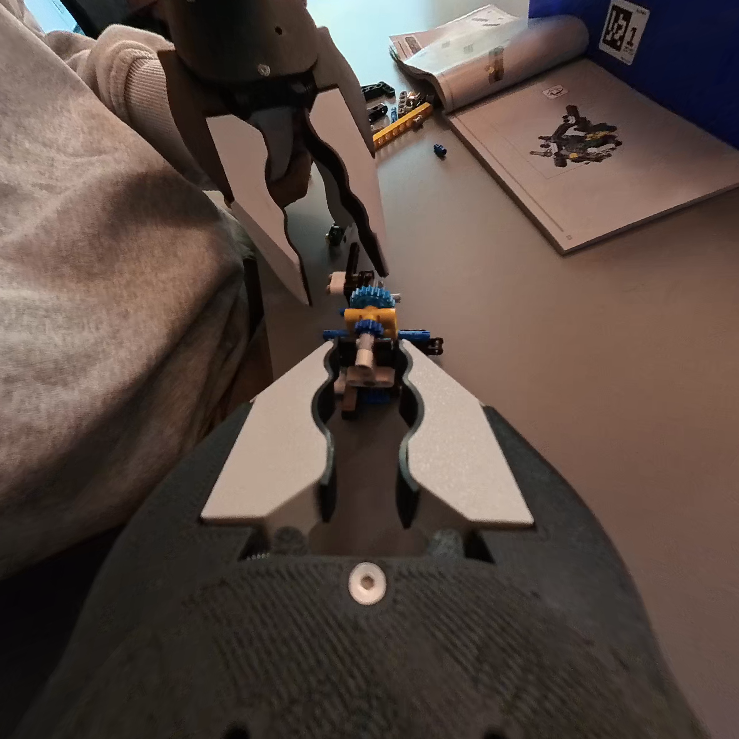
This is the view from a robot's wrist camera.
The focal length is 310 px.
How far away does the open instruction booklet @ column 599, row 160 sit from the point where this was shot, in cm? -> 22
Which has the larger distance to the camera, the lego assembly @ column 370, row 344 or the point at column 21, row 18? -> point at column 21, row 18
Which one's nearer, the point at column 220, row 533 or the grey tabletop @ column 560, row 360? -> point at column 220, row 533
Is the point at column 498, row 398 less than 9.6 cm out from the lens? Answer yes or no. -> No.
